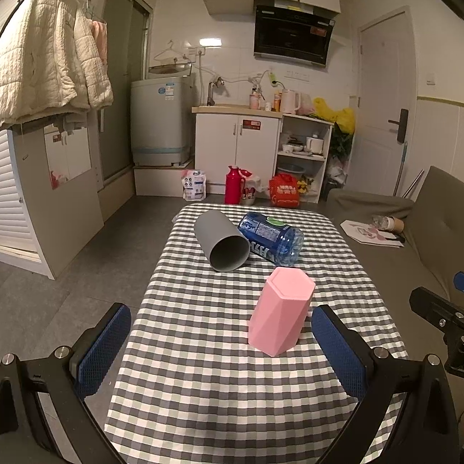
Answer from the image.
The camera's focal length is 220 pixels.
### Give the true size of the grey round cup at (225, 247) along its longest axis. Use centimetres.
It measures roughly 11 centimetres.

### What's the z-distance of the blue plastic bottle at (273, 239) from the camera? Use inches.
It's 14 inches away.

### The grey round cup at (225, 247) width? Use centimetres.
Somewhere near 7 centimetres.

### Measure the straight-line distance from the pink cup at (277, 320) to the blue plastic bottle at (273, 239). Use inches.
Somewhere around 7 inches.

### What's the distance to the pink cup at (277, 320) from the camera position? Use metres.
0.21 metres from the camera.

